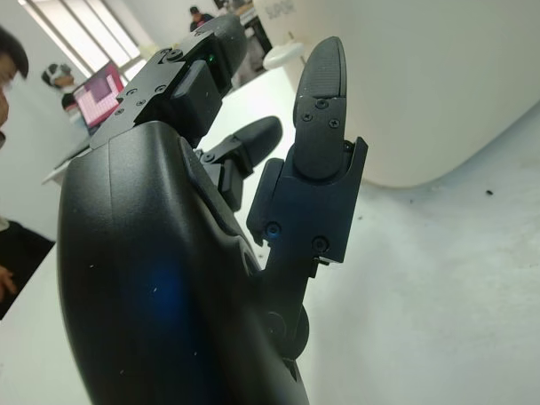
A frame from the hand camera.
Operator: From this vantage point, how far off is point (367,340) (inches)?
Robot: 5.9 inches
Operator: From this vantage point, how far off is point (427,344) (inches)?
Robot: 5.3 inches
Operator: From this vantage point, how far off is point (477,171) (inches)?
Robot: 7.1 inches
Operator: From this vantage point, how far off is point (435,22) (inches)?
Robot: 5.2 inches
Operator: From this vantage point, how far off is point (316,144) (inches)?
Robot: 3.0 inches
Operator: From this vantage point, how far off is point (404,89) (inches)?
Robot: 5.8 inches
